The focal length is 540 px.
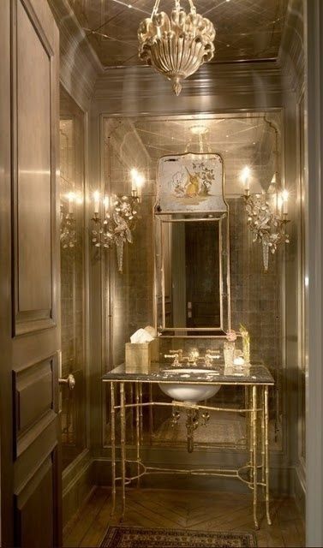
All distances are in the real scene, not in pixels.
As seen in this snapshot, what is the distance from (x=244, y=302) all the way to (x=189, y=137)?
1180mm

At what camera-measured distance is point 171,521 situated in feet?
10.1

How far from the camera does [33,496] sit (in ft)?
5.42

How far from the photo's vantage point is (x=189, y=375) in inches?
124

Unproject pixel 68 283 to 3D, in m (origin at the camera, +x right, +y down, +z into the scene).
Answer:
(-0.56, 0.06, 3.24)

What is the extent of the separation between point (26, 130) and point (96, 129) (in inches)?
84.3

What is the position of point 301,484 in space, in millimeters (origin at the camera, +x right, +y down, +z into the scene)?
(824, 1242, 3182)

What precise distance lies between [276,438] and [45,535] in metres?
2.10

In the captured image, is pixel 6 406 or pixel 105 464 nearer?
pixel 6 406

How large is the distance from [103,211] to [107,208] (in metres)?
0.03

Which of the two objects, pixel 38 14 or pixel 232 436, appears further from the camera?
pixel 232 436

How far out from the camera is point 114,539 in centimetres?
287

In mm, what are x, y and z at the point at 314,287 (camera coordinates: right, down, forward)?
(353, 31, 1240)

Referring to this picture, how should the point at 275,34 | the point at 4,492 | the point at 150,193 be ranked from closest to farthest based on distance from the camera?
the point at 4,492
the point at 275,34
the point at 150,193

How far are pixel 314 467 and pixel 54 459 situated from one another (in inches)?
40.0

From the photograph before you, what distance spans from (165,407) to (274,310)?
98 cm

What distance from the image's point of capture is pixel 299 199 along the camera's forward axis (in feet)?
11.1

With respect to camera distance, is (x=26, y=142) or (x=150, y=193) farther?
(x=150, y=193)

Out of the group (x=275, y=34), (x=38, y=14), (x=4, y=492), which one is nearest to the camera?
(x=4, y=492)

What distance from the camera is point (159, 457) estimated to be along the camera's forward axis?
3609 mm

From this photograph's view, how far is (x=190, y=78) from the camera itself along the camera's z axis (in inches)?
141

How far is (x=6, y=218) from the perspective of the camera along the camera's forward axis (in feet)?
4.70

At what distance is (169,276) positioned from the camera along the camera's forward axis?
3.68 meters
